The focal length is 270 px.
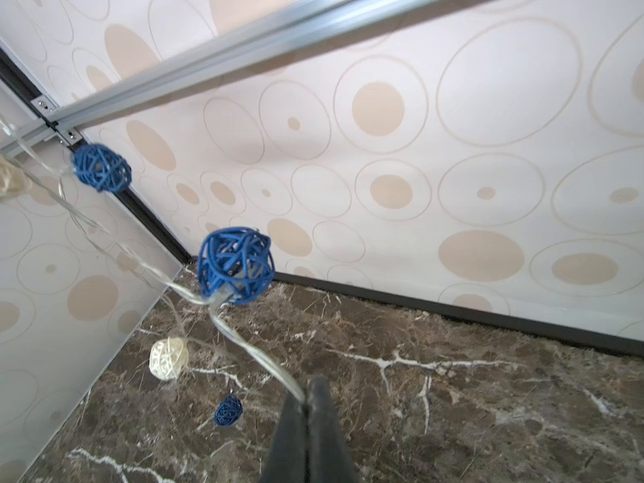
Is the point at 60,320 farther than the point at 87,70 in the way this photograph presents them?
Yes

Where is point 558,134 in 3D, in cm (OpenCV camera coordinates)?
(21.7, -9.1, 26.0)

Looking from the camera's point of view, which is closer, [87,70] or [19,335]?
[87,70]

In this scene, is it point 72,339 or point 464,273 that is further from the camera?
point 72,339

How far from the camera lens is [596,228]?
1.018ft

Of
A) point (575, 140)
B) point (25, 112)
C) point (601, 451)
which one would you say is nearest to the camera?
point (575, 140)

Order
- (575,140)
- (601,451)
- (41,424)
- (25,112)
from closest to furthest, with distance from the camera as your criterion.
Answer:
(575,140) → (601,451) → (25,112) → (41,424)

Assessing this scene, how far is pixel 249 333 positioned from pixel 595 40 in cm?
58.3

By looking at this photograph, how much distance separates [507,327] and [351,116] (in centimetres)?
38.0

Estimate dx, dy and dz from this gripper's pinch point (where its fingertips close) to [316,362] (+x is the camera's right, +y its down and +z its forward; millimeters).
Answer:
(-7, 146, 377)

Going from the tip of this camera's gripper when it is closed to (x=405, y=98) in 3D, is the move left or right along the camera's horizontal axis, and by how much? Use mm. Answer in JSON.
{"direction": "right", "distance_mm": 91}

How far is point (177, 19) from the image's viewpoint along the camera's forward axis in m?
0.305

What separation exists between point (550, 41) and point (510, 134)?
7.4cm

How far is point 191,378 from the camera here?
52.3 centimetres

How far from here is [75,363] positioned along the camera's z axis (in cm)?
61.0

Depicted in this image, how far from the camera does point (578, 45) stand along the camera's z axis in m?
0.213

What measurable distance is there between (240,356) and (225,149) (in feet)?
1.186

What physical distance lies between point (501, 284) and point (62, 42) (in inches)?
29.89

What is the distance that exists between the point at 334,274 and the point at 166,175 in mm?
412

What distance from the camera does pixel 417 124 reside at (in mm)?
300

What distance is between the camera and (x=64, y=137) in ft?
1.774

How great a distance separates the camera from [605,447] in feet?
1.040

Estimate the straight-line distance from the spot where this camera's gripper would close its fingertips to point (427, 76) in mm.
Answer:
279

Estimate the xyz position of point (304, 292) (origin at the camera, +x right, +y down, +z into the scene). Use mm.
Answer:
(-38, 101, 576)

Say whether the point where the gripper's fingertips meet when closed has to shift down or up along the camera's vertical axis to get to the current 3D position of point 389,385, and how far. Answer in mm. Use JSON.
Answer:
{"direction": "down", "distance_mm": 154}

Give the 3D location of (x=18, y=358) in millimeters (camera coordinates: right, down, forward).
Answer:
(-628, 226, 523)

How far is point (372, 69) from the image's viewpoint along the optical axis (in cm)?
27.5
